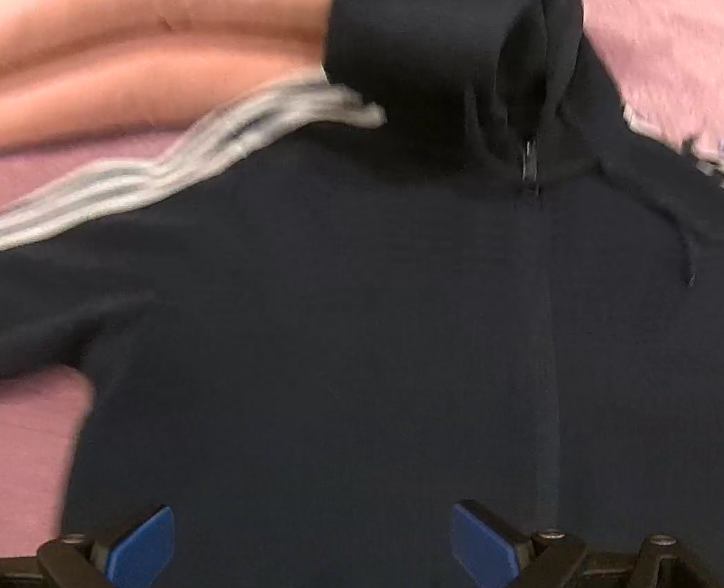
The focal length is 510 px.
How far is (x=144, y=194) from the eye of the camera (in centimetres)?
29.7

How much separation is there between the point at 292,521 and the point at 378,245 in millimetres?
144

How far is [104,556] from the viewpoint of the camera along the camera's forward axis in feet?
0.25

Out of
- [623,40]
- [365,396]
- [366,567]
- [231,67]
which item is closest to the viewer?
[366,567]

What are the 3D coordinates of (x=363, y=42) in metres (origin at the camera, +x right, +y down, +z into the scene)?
(0.003, -0.136, 0.251)

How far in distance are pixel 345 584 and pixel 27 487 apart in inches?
7.09

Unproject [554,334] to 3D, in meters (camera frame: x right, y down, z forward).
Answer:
(0.094, 0.017, 0.236)

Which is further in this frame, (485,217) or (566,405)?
(485,217)

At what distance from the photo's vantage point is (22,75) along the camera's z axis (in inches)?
12.71

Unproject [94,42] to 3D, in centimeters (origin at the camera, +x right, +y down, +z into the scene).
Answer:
(-18.9, -19.8, 30.9)

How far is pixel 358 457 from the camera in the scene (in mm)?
213

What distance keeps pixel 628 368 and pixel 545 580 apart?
0.599ft

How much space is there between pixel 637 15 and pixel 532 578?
61.8 centimetres

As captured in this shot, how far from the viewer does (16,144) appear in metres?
0.35

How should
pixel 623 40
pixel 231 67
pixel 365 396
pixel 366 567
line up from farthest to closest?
1. pixel 623 40
2. pixel 231 67
3. pixel 365 396
4. pixel 366 567

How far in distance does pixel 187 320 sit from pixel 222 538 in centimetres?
11.1

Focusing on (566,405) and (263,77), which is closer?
(566,405)

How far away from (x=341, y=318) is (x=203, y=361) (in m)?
0.07

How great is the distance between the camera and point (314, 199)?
0.924 ft

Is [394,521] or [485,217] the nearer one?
[394,521]

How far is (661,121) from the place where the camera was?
351 mm

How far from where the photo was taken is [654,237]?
261mm

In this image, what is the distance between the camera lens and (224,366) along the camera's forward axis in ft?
0.78
